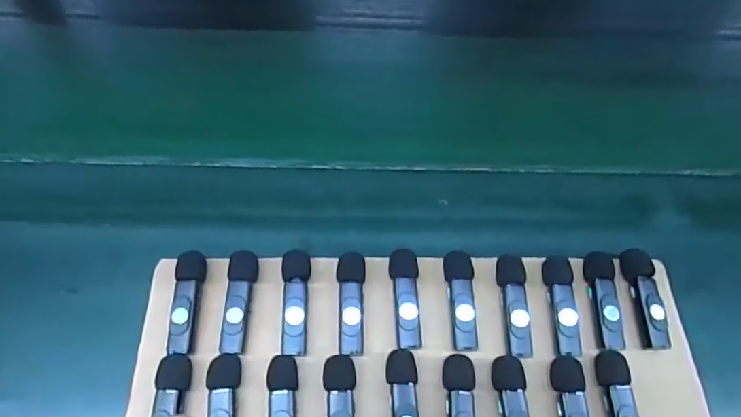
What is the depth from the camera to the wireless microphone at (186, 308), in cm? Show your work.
Opposite edges: (192, 250), (181, 354)
Real span across the view ≈ 6.6 cm
Apparent span = √((192 − 181)² + (354 − 250)²) = 105 px
Focal length ≈ 490 px
Depth = focal length × real span / apparent span = 490 × 6.6 / 105 = 30.8 cm
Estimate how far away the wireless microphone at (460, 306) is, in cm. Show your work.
Opposite edges: (456, 250), (468, 351)
Real span across the view ≈ 6.6 cm
Apparent span = √((468 − 456)² + (351 − 250)²) = 102 px
Depth = focal length × real span / apparent span = 490 × 6.6 / 102 = 31.7 cm
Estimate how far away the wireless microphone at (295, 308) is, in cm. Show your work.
Opposite edges: (295, 249), (295, 355)
Real span across the view ≈ 6.8 cm
Apparent span = 355 − 249 = 106 px
Depth = focal length × real span / apparent span = 490 × 6.8 / 106 = 31.4 cm
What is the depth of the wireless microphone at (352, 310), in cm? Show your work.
Opposite edges: (350, 251), (350, 355)
Real span across the view ≈ 6.6 cm
Apparent span = 355 − 251 = 104 px
Depth = focal length × real span / apparent span = 490 × 6.6 / 104 = 31.1 cm
